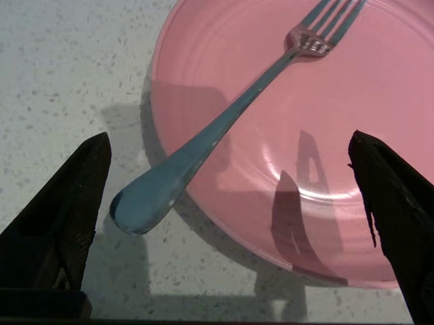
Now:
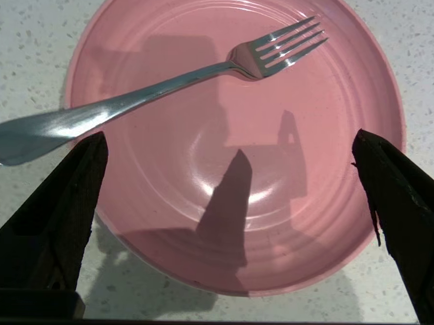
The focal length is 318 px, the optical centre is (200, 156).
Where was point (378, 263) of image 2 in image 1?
out of view
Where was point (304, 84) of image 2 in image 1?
[371, 40]
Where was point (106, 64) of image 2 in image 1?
[178, 102]
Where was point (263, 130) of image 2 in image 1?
[354, 101]
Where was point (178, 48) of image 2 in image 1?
[234, 59]
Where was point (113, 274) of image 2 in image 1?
[276, 310]
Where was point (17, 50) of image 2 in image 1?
[88, 126]
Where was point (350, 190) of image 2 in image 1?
out of view
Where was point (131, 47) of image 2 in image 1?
[192, 77]
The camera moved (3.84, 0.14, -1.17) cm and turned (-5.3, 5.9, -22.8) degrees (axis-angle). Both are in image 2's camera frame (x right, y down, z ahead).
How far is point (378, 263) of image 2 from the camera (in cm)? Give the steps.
Same point in image 1: out of view, so can't triangulate
Depth by eye ≈ 20.1 cm
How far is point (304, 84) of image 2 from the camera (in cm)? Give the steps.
Same point in image 1: (371, 40)
Lens distortion: small
Without the rotation = (371, 40) rotated by (5.3, -5.9, 22.8) degrees = (371, 82)
Disparity in x = 371 − 304 = 67 px
Pixels from centre = 371 − 200 = 171 px
Depth = (focal length × move right − pixels from centre × move ahead) / disparity = (318 × 3.84 − 171 × (-1.17)) / 67 = (1221.12 − (-200.07)) / 67 = 1421.19 / 67 = 21.2 cm
